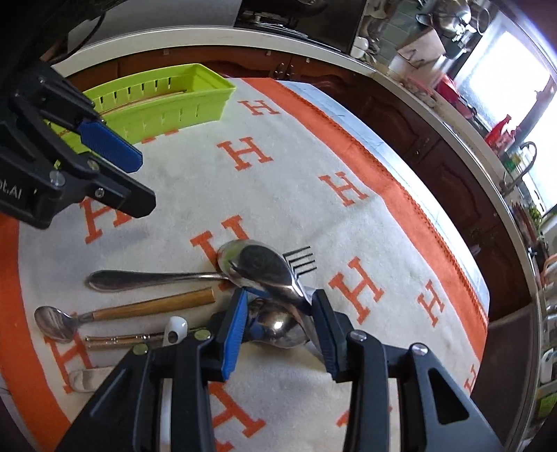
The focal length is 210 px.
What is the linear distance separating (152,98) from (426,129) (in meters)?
0.783

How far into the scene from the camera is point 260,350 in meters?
0.123

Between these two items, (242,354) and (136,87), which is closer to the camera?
(242,354)

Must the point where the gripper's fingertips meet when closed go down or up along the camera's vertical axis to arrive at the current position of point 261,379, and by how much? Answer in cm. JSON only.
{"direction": "down", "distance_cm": 5.2}

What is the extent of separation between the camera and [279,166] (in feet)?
0.699

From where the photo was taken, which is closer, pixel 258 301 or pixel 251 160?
pixel 258 301

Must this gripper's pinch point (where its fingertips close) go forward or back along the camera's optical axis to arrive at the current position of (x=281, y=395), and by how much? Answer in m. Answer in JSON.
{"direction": "back", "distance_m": 0.018}

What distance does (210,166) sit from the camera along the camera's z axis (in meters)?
0.184

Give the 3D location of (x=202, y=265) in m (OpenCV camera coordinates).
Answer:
(-0.053, 0.017, 0.139)

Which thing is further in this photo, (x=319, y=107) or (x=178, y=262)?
(x=319, y=107)

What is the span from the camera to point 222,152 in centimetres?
19.8

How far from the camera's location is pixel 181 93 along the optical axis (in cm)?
22.7

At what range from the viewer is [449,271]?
0.237 m

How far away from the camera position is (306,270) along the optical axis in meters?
0.161

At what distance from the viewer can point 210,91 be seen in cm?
17.6

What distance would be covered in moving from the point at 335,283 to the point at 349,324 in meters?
0.076

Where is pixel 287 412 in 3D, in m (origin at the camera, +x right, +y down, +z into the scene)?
(0.005, 0.114, 0.106)

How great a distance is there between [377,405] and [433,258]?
264 millimetres

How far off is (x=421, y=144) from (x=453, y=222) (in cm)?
30.7

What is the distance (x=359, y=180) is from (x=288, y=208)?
121 mm

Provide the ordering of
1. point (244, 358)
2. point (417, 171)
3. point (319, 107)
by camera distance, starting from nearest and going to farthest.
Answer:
point (244, 358) → point (319, 107) → point (417, 171)

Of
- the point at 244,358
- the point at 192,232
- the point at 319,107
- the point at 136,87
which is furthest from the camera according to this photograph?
the point at 319,107

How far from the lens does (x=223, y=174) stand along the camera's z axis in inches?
7.25

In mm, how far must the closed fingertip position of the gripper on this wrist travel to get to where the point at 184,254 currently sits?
73

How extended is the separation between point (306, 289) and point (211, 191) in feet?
0.361

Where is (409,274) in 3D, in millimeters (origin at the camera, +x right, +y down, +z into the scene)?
(144, 39, 201)

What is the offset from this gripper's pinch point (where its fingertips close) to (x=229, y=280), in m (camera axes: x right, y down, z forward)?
(-0.035, -0.009, 0.011)
